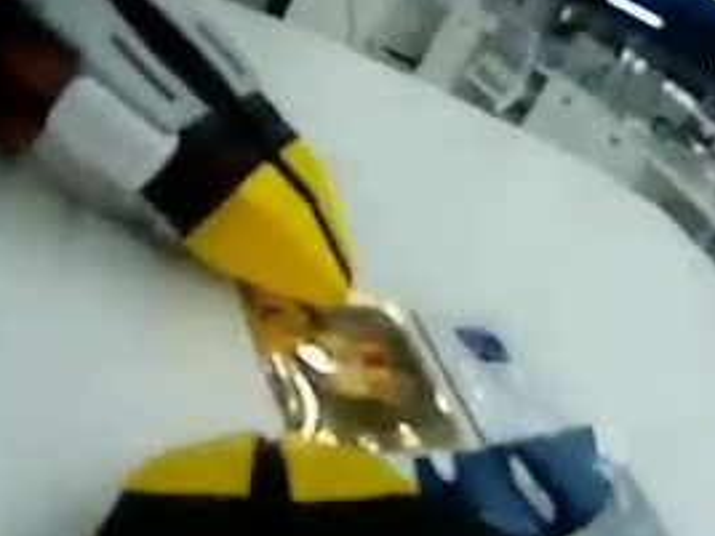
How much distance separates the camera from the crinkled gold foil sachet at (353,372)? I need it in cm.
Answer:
17.6 cm
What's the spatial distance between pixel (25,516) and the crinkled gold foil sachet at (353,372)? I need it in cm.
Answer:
10.8 cm
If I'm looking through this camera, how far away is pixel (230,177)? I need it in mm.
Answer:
146 mm
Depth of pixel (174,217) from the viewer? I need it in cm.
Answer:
15.1 cm
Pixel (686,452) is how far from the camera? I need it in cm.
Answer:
25.7 cm
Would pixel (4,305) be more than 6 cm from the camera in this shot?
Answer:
yes
